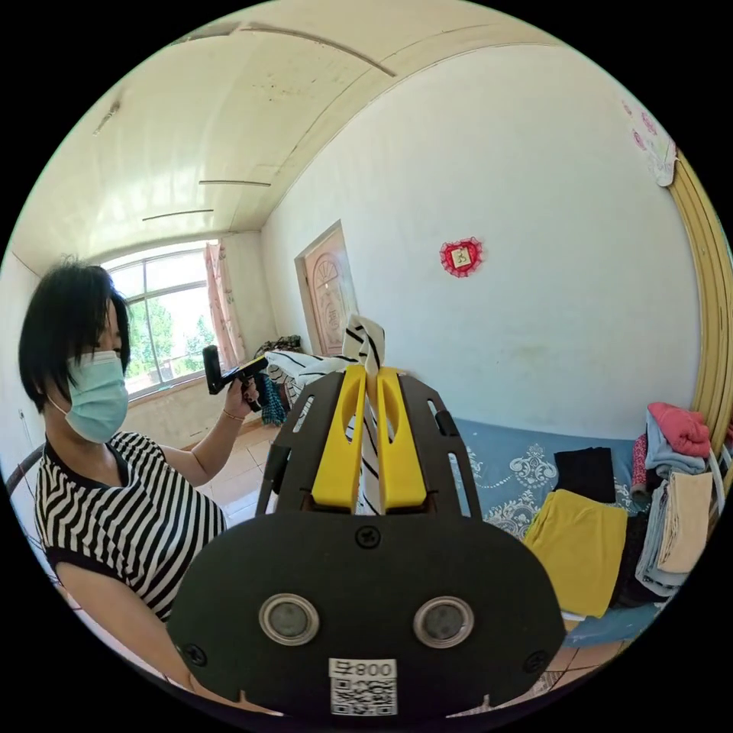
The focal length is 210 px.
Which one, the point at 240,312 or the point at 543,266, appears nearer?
the point at 543,266

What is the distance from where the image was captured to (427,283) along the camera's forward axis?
4.996 feet

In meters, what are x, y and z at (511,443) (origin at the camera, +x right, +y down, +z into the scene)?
(0.950, 0.460, 1.169)

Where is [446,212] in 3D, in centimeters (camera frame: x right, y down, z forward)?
(57.1, -112.8, 120.7)

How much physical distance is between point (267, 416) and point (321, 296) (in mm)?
2219

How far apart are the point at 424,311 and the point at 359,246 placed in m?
0.947

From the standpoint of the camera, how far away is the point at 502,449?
114.1 centimetres

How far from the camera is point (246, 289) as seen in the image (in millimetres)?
3428

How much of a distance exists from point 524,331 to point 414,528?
148.6 cm

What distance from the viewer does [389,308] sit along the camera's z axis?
1860 millimetres

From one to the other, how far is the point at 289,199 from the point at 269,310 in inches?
78.97

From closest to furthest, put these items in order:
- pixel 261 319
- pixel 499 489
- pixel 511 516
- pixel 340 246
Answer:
pixel 511 516 < pixel 499 489 < pixel 340 246 < pixel 261 319

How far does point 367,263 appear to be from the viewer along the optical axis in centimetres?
187.8

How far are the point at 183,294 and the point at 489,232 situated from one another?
4.410 m

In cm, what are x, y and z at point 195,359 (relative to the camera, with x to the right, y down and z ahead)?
(-295.1, -23.0, 301.8)

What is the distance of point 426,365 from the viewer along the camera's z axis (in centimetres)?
174.0

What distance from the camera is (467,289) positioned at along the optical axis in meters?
1.315

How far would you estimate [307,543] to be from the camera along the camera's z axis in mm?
42

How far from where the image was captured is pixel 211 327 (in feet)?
10.436

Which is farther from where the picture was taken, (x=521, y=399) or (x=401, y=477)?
(x=521, y=399)

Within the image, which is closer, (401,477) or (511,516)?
(401,477)

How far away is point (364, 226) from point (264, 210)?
2450mm

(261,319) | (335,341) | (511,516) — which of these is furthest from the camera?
(261,319)
